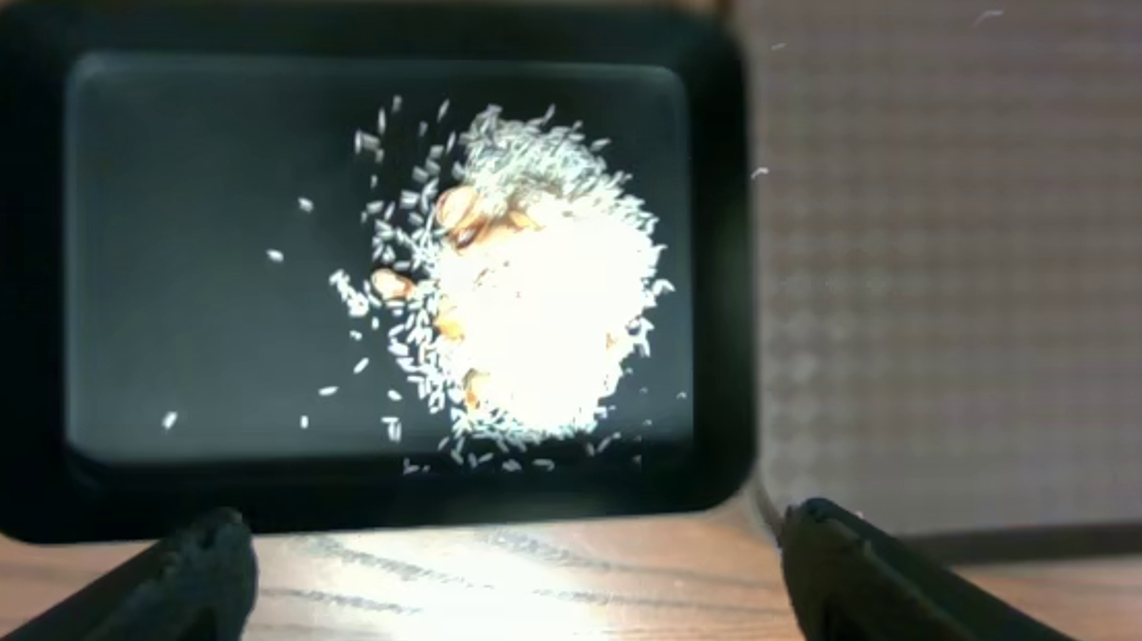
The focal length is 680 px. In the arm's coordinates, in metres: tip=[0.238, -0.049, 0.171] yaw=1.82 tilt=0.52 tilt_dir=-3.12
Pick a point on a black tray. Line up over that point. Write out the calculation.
Black tray: pixel (32, 342)
Where the gripper would land: (453, 406)
Gap right in the picture ≈ -0.153 m
Gap up in the picture ≈ 0.024 m
Picture right, in the arm's axes = (cos(yaw), sin(yaw)) = (cos(1.82), sin(1.82)) = (-0.247, 0.969)
Picture up, in the arm's axes = (-sin(yaw), cos(yaw)) = (-0.969, -0.247)
Move = gap right × picture right + gap up × picture up = -0.153 × (-0.247, 0.969) + 0.024 × (-0.969, -0.247) = (0.015, -0.154) m
Goal = tip + move = (0.238, -0.049) + (0.015, -0.154) = (0.253, -0.203) m
Length of the move = √(0.015² + (-0.154)²) = 0.155 m
Lined up before moving (within 0.02 m)? 0.155 ≥ 0.02, so no
